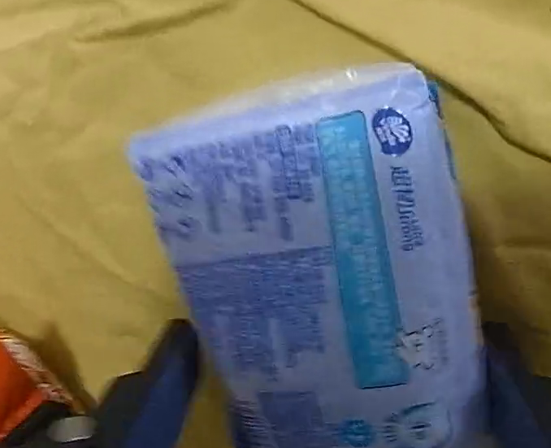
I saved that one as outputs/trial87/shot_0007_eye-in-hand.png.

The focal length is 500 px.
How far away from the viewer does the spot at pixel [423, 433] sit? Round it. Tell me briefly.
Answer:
Around 4in.
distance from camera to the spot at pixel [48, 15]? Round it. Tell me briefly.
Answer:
Depth: 6in.
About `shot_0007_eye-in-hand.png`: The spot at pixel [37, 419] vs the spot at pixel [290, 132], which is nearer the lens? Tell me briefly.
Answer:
The spot at pixel [290, 132], it seems.
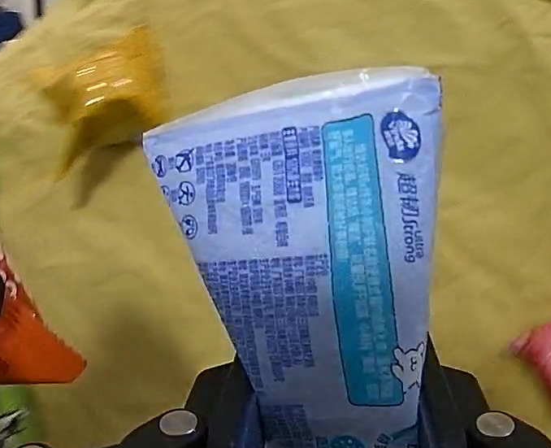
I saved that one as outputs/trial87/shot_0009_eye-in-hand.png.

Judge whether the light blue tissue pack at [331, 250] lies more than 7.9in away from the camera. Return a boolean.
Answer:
false
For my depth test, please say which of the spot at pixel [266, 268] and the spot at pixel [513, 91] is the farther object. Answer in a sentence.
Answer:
The spot at pixel [513, 91] is further away.
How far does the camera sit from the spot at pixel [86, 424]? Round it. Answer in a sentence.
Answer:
I'd say 12in.
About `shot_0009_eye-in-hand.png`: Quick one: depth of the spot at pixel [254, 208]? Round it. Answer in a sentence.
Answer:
I'd estimate 3in.
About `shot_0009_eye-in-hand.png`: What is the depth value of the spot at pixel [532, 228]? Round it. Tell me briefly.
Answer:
8in.
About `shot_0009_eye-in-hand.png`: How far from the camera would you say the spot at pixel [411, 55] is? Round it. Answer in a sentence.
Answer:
The camera is 9in from the spot at pixel [411, 55].
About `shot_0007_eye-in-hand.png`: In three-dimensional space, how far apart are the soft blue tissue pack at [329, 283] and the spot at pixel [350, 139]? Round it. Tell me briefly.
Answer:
Around 1in.
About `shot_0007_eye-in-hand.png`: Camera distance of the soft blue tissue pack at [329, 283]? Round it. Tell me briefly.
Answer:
Depth: 4in.
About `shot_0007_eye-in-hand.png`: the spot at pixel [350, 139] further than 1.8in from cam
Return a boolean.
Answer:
true
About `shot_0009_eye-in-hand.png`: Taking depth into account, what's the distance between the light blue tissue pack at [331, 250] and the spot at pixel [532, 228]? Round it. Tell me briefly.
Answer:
Around 6in.
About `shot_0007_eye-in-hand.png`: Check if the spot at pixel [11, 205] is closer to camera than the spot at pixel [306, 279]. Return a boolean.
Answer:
false
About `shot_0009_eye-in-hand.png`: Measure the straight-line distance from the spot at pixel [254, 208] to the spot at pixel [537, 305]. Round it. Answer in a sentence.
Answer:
I get 7in.
